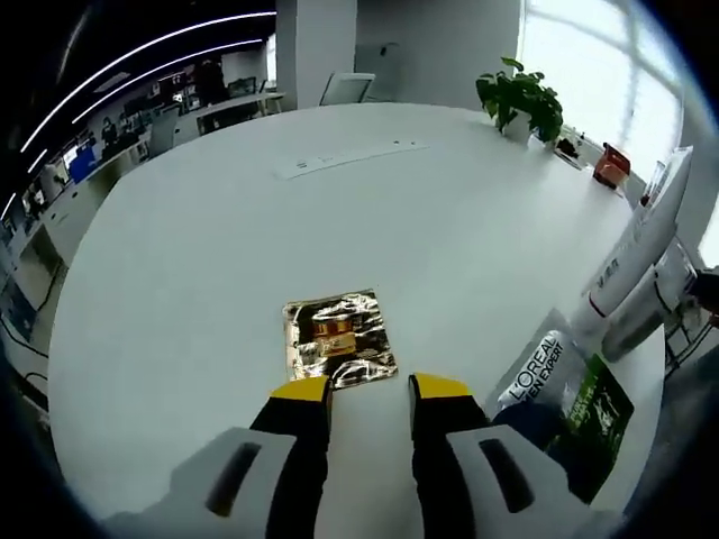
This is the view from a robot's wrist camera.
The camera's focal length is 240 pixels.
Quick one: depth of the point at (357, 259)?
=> 19.2 cm
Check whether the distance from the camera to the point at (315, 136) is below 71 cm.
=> yes
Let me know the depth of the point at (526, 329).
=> 14.9 cm
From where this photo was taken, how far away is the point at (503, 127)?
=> 65.2 cm
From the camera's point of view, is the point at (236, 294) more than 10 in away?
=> no
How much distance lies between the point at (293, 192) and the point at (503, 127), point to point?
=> 83.1 cm
